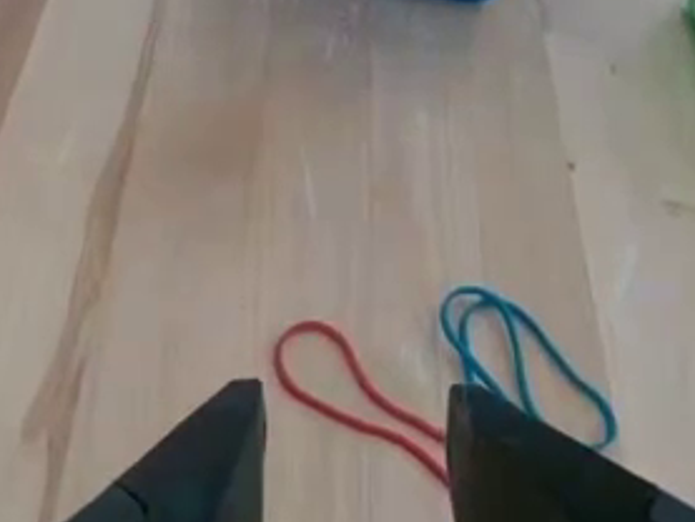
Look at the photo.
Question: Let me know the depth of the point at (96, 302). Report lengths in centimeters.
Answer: 25.9 centimeters or so.

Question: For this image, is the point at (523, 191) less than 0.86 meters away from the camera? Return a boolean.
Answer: true

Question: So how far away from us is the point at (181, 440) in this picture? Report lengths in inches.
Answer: About 3.3 inches from the camera.

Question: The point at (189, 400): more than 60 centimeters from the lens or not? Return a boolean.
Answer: false

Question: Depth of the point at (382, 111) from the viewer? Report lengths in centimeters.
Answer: The point at (382, 111) sits about 35.4 centimeters away.

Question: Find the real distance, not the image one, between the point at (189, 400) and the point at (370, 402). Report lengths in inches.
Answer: The distance is about 2.4 inches.

